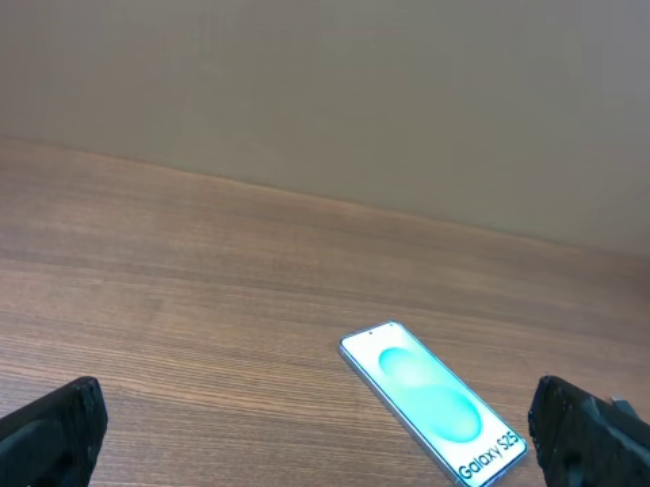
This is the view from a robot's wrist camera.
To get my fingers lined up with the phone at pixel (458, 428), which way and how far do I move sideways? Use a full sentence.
Lining my fingers up with the phone at pixel (458, 428) takes a sideways move of 98 millimeters right.
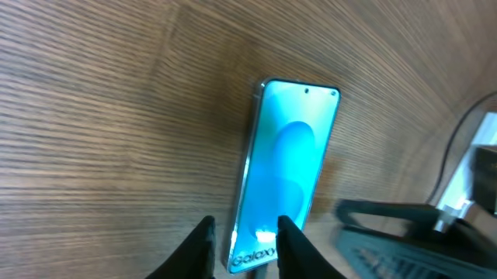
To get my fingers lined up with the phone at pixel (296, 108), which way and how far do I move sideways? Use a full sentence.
Lining my fingers up with the phone at pixel (296, 108) takes a sideways move of 31 millimeters right.
